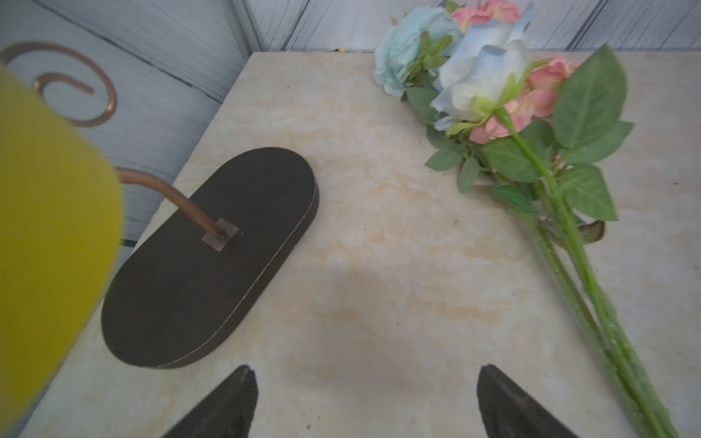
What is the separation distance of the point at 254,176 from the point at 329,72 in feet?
0.656

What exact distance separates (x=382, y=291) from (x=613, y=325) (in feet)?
0.498

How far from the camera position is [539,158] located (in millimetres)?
188

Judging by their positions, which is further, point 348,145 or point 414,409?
point 348,145

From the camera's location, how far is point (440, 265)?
0.202m

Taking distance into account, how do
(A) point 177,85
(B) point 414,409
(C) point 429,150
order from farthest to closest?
1. (A) point 177,85
2. (C) point 429,150
3. (B) point 414,409

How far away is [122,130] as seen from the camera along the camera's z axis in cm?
26.6

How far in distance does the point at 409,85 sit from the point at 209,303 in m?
0.297

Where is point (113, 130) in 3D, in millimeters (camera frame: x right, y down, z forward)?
(-255, -92, 259)

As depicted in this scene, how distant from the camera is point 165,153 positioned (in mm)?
309

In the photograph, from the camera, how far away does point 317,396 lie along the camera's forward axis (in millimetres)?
165

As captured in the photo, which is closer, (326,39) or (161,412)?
(161,412)

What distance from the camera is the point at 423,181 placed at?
9.55 inches

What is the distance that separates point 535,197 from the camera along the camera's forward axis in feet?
0.670

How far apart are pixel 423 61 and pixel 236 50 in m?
0.300

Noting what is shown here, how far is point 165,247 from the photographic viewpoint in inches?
8.12

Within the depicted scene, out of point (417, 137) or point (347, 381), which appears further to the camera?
point (417, 137)

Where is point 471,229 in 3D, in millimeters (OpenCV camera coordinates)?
(104, 6, 215)

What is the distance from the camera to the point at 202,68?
342 mm

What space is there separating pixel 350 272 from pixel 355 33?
1.128 feet

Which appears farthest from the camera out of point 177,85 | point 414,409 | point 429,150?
point 177,85

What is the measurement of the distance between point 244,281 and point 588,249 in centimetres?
27.5

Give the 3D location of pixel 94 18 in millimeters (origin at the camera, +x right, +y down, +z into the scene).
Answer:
(-247, -183, 234)
